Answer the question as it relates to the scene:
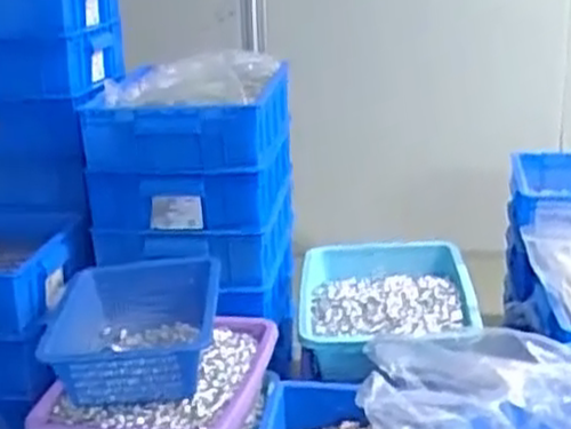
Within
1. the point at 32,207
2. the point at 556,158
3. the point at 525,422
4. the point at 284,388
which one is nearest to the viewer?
the point at 525,422

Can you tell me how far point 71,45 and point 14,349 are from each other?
0.590 meters

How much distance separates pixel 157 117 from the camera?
1325mm

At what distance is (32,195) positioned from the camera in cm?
144.6

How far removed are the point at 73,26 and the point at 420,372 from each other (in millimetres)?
901

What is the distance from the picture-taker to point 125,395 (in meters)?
1.121

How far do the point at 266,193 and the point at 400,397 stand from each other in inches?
20.86

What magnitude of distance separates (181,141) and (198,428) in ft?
1.464

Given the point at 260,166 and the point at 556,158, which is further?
the point at 556,158

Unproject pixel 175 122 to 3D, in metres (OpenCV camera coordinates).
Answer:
(-0.169, -0.140, 1.297)

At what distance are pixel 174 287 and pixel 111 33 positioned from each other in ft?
1.725

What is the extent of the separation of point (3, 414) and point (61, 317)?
0.172 meters

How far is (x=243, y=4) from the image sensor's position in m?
2.187

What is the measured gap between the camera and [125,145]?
1.387 meters

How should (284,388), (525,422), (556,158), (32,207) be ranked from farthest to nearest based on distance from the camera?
(556,158)
(32,207)
(284,388)
(525,422)

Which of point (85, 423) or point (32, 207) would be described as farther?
point (32, 207)

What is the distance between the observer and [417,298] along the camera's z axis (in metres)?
1.457

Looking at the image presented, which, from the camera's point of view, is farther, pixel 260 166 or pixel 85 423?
pixel 260 166

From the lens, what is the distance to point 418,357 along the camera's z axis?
1.119 metres

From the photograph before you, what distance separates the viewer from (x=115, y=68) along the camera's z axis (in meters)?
1.599

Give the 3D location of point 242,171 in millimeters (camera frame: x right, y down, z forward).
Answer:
(-66, -66, 1305)

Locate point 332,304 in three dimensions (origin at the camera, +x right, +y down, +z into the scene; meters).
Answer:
(0.080, 0.155, 1.466)

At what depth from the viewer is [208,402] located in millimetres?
1133
